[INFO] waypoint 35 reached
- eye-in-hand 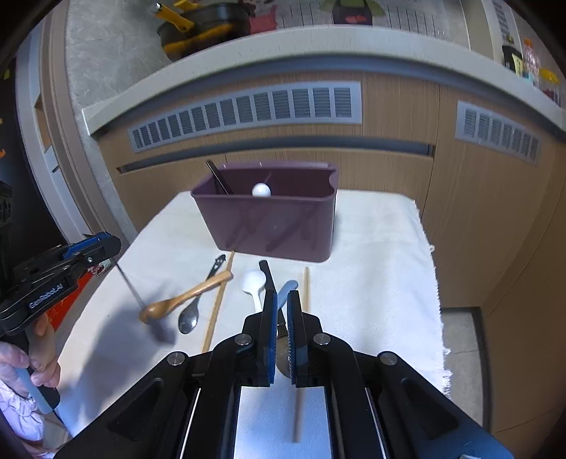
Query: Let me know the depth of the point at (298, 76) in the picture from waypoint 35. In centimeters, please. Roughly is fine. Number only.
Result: 31
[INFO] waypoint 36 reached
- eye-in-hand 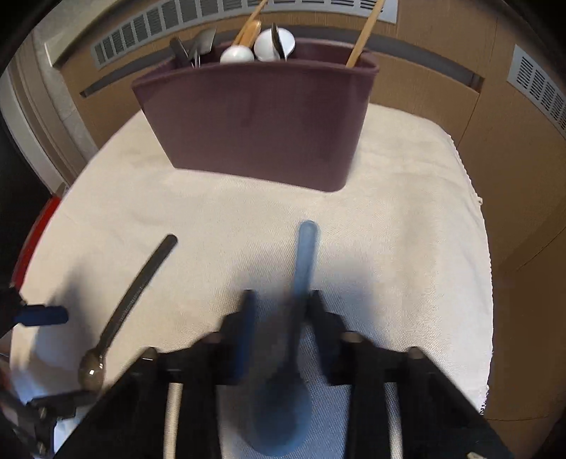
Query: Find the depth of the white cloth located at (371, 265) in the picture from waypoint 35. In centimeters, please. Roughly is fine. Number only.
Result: 27
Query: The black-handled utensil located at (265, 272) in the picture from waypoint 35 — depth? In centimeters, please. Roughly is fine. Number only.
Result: 29
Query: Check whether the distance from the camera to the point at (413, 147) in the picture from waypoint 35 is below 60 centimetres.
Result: Yep
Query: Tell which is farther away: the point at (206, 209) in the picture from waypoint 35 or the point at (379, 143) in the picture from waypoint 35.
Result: point at (379, 143) in the picture from waypoint 35
